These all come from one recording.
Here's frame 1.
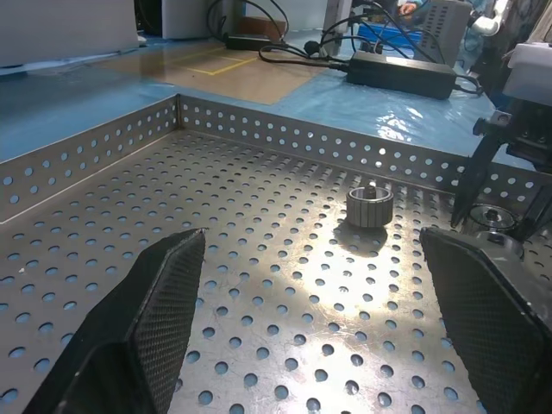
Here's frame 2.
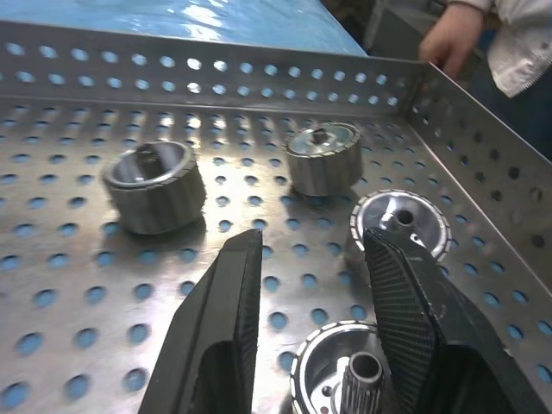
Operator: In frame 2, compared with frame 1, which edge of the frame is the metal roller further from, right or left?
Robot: right
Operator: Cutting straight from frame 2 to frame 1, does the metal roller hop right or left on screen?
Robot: right
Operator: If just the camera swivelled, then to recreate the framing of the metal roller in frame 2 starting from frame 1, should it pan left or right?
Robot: right
